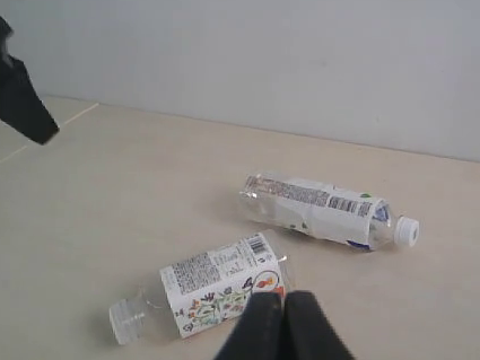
Q1. Measured side to side, is the bottle at [320, 210] larger than 4.5 inches?
A1. no

Q2. How big is the bottle at [320, 210] along its longest side?
A2. 8.4 inches

